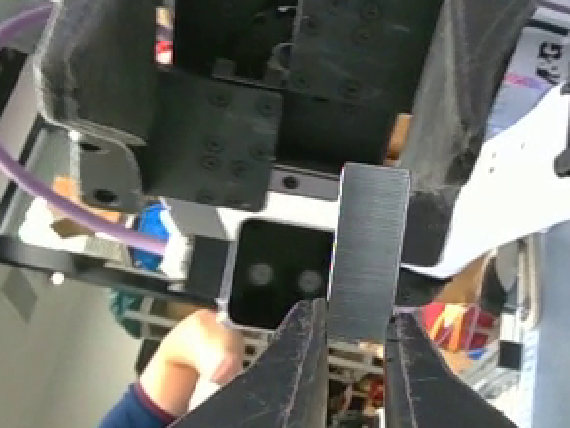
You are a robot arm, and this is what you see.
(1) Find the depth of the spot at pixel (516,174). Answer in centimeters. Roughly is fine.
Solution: 41 centimeters
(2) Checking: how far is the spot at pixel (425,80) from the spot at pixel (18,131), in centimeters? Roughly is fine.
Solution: 452 centimeters
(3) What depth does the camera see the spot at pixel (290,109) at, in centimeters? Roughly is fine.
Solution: 24 centimeters
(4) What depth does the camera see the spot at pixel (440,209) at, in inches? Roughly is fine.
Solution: 9 inches
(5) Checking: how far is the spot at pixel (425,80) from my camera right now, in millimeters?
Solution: 210 millimeters
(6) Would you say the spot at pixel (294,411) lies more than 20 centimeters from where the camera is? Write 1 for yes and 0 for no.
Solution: 0
